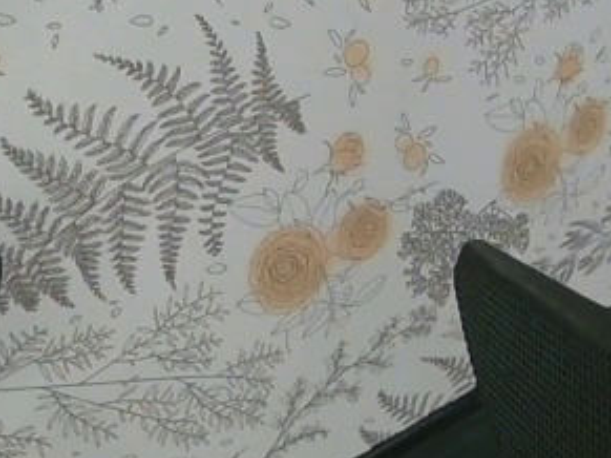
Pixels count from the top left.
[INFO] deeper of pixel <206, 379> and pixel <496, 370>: Pixel <206, 379>.
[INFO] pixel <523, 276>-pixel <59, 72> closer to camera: Pixel <523, 276>.
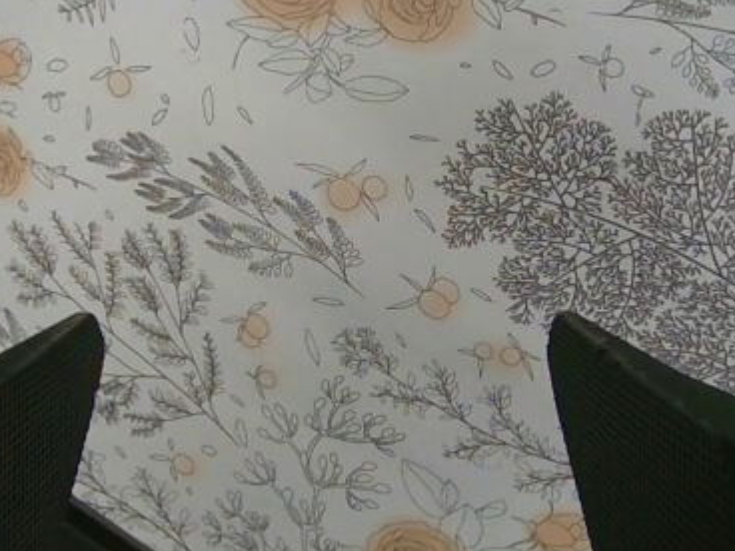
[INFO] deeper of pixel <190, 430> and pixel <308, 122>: Pixel <190, 430>.
